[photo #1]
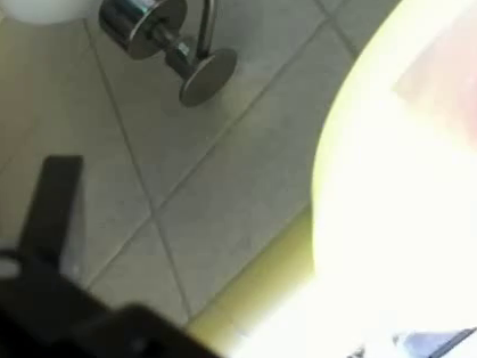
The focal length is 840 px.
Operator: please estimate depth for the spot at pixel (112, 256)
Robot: 35.5 centimeters from the camera.
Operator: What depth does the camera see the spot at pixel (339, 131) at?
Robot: About 20.2 centimeters from the camera.
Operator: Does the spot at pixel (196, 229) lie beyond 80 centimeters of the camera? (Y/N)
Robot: N.
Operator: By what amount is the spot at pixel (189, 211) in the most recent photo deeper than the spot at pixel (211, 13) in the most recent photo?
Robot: 4.4 centimeters farther.
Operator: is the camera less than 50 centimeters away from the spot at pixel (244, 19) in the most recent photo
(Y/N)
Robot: Y.
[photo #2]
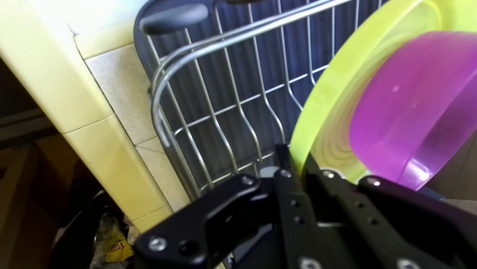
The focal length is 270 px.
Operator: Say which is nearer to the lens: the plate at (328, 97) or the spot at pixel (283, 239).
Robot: The spot at pixel (283, 239), by the look of it.
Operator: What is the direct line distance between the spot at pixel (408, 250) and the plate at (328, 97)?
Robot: Approximately 7.4 centimeters.
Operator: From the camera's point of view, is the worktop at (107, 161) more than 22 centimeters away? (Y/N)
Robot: Y.
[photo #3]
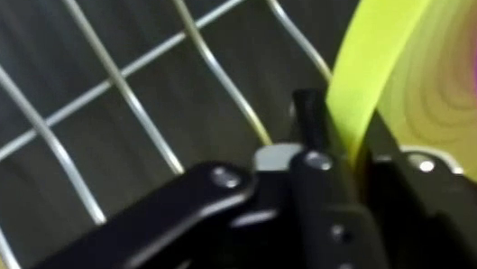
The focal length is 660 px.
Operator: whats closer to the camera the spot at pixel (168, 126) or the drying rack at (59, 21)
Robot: The drying rack at (59, 21), it seems.
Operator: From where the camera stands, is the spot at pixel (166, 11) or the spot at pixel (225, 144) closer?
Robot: The spot at pixel (166, 11) is closest.
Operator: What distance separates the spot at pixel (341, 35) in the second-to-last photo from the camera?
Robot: Close to 30.1 centimeters.
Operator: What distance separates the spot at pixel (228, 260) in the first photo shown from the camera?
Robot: I'd say 30.5 centimeters.
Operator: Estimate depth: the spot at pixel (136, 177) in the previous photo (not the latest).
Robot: Its depth is about 33.8 centimeters.
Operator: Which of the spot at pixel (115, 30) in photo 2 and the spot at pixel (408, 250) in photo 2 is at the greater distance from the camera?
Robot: The spot at pixel (115, 30) in photo 2 is the more distant one.
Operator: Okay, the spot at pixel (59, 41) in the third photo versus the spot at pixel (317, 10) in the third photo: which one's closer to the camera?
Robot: That's the spot at pixel (59, 41) in the third photo.
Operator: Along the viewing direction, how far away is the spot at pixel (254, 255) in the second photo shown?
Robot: Approximately 8.3 centimeters.
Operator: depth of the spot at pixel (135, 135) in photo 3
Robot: 24.1 centimeters from the camera.
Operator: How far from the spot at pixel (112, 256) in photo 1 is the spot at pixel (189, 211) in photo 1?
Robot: Around 5.0 centimeters.
